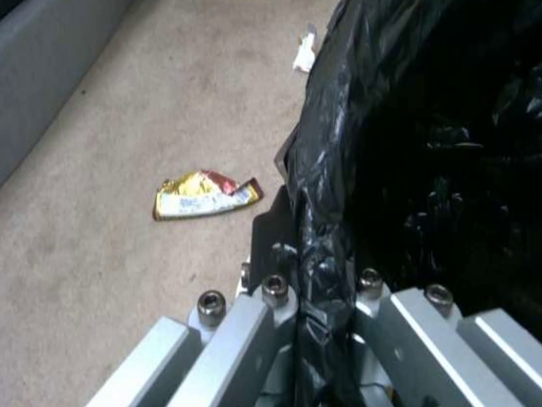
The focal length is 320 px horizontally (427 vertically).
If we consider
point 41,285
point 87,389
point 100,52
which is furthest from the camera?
point 100,52

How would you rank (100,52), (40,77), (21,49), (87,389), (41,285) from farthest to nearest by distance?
1. (100,52)
2. (40,77)
3. (21,49)
4. (41,285)
5. (87,389)

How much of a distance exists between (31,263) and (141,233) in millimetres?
203

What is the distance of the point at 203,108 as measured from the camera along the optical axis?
30.03 inches

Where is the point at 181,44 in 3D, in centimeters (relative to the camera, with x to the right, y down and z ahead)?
(-26.2, -34.9, 92.1)

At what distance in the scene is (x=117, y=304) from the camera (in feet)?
1.684

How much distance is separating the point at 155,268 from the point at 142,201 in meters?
0.131

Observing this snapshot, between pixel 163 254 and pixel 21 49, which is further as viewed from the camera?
pixel 21 49

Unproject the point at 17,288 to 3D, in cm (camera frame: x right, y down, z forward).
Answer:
(-44.5, 11.2, 53.9)

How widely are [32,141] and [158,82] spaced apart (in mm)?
314

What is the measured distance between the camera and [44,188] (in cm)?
65.9

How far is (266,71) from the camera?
32.41 inches

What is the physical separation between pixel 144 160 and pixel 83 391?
36.2 centimetres

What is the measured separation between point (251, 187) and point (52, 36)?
0.567 metres

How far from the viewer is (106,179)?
662 millimetres

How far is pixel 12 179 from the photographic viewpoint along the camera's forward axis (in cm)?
68.1

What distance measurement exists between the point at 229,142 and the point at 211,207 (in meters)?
0.153

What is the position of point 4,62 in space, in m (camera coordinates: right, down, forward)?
(-0.541, -0.215, 0.620)

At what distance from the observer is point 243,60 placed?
33.71 inches

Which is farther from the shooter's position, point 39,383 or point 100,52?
point 100,52

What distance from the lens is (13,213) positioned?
2.065ft

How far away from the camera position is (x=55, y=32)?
2.408ft

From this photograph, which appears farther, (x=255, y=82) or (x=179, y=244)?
(x=255, y=82)
